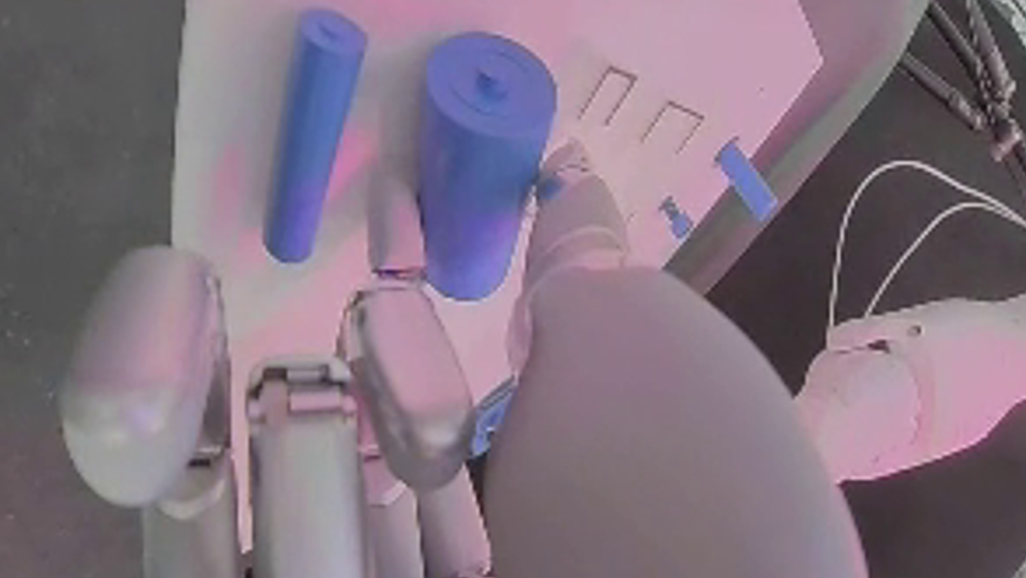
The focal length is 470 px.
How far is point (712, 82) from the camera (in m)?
0.215
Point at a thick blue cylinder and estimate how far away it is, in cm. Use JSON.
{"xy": [481, 155], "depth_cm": 10.4}
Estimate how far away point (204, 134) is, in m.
0.089
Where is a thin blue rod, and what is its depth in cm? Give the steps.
Pixel: (313, 134)
Opposite edges: (286, 262), (336, 15)
Apparent span = √((336 - 286)² + (262 - 15)²) = 252 px
Actual span ≈ 5.3 cm
Depth = focal length × actual span / apparent span = 470 × 5.3 / 252 = 9.9 cm
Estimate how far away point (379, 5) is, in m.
0.095
